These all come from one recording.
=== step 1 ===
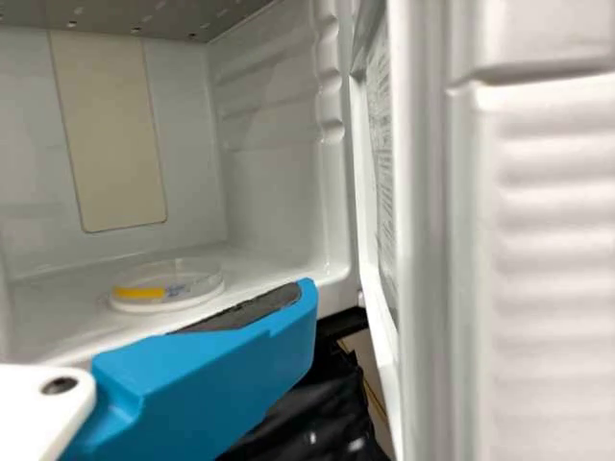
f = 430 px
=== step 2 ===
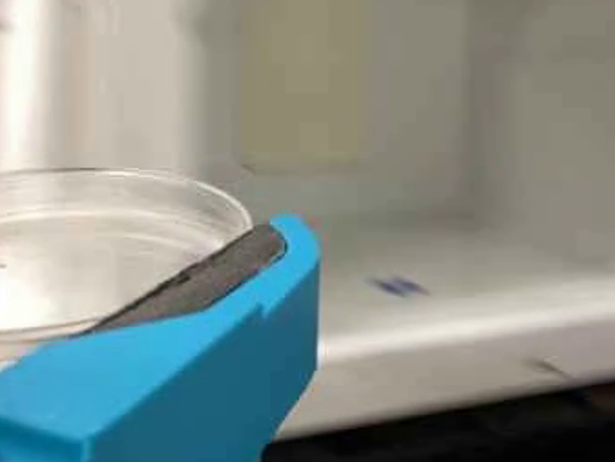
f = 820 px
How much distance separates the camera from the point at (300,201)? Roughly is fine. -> 25 in
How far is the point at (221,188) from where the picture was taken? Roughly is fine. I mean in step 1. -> 22 in
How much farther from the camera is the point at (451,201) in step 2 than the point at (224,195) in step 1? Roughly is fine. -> 3 in
